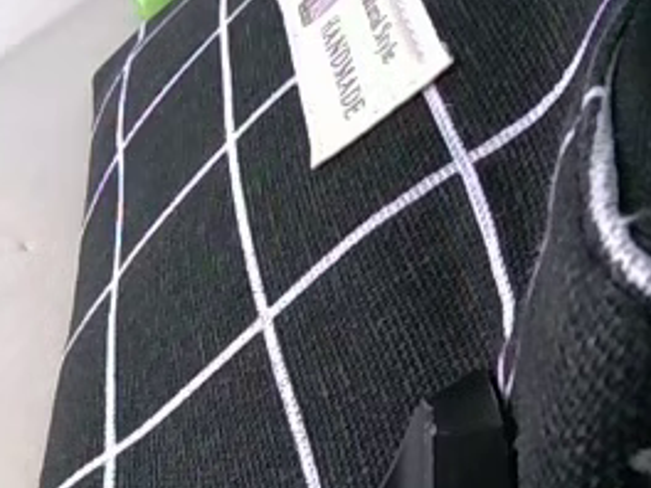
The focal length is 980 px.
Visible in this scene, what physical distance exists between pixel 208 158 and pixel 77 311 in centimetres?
4.1

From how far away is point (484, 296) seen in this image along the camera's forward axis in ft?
0.373

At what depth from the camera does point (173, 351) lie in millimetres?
158

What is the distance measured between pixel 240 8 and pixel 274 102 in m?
0.036

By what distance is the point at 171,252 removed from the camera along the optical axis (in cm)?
17.6

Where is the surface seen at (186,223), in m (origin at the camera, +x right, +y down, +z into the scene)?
(-0.024, -0.003, 0.178)

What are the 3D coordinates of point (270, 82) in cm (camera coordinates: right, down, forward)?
(-0.9, -2.8, 17.8)

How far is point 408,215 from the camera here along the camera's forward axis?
132 millimetres

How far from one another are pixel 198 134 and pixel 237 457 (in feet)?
0.252

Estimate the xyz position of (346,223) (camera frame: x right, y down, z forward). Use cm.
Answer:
(0.3, -0.3, 14.1)

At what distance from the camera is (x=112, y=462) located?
6.07 inches

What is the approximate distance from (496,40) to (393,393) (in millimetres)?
50

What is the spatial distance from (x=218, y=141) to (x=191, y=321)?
1.53 inches

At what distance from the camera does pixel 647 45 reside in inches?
3.17

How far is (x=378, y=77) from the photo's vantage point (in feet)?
0.496

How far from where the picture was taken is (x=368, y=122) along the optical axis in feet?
0.489

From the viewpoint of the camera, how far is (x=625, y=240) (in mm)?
60

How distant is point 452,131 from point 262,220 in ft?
0.129
